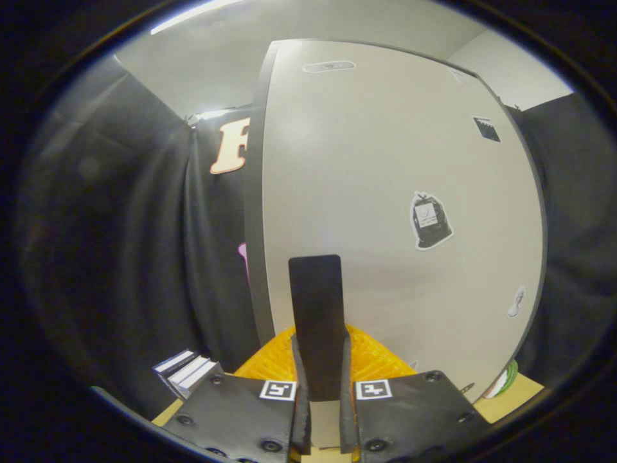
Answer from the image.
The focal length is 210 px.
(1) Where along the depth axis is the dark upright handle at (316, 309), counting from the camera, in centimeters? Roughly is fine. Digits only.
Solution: 12
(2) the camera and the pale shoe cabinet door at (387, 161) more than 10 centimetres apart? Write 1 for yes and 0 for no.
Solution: 1
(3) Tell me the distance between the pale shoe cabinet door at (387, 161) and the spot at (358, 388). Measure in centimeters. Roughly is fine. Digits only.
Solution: 17
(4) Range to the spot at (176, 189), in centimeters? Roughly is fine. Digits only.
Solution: 79
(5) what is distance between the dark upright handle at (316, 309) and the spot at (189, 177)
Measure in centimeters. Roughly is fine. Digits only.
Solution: 99
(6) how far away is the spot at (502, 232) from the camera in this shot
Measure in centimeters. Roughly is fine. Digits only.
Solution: 14
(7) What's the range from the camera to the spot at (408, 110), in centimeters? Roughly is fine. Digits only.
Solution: 15
